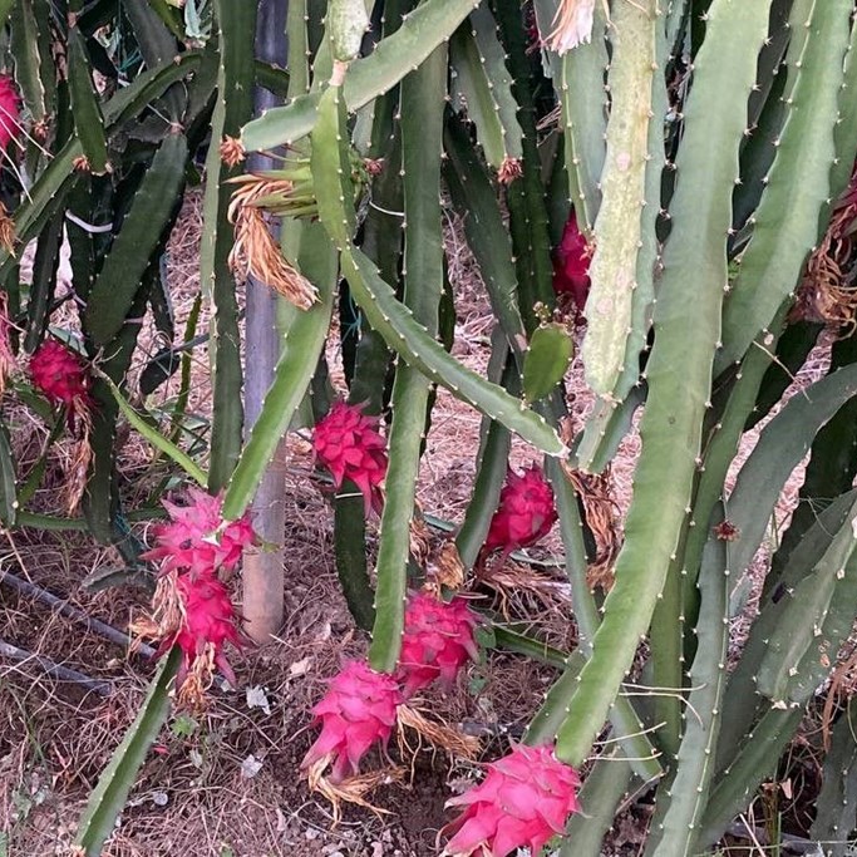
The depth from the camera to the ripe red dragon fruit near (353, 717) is 1.6m.
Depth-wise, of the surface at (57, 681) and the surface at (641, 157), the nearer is the surface at (641, 157).
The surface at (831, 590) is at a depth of 1.5m.
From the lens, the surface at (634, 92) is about 1.4m away.
